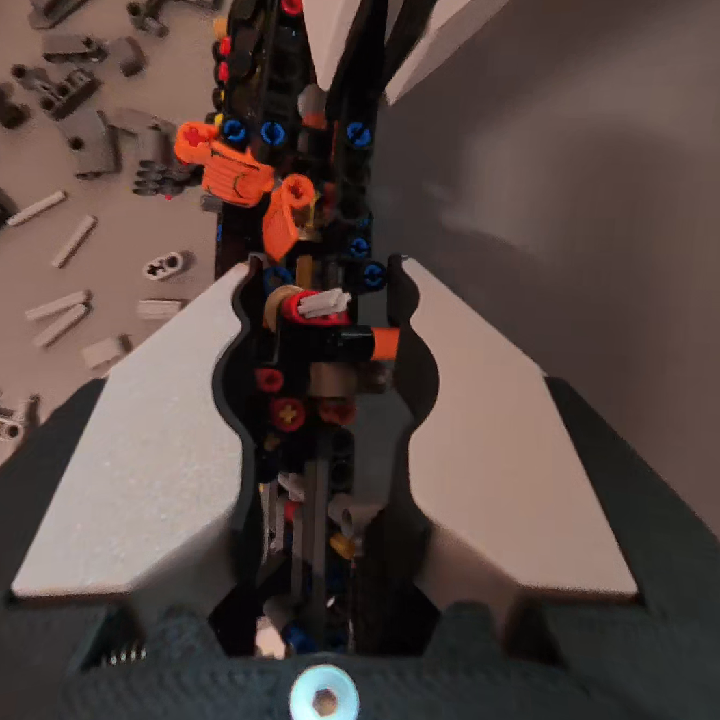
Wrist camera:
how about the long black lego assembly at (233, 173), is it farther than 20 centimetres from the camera No
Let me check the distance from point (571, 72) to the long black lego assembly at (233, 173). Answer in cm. About 17.9 centimetres, straight-line.
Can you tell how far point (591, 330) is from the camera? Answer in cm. Maybe 22.8 centimetres.
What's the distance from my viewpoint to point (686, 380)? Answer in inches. 9.1 inches.
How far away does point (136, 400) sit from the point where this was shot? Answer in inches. About 3.4 inches.
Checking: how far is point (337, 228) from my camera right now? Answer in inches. It's 5.0 inches away.
